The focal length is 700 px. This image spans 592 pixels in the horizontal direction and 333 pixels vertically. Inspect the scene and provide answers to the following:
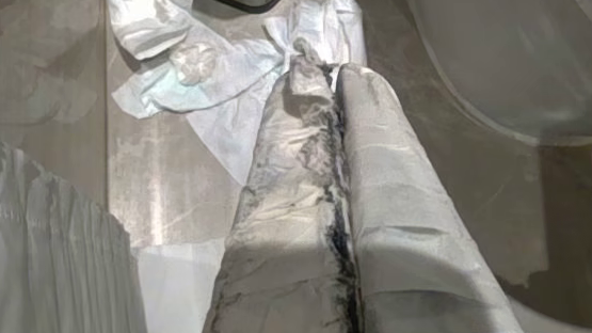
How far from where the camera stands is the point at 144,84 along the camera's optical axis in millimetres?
711

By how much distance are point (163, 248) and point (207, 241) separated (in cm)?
4.3

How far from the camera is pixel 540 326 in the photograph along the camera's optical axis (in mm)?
678

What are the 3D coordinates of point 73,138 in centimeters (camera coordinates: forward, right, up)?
(60.6, -19.7, 2.5)

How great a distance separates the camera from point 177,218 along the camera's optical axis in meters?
0.69

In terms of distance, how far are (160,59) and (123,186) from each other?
13.7 cm

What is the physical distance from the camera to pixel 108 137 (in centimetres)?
70.5

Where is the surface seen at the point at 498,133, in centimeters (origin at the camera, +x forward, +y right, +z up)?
(72.1, 20.8, 3.4)

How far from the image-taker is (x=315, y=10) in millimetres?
721

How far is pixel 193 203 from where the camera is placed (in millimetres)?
698

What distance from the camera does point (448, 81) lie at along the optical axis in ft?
2.38

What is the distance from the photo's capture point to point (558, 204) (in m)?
0.71

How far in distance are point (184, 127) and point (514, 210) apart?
0.34 metres

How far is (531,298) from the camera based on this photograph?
26.93 inches

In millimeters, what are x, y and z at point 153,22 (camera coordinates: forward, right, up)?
(691, -145, 145)
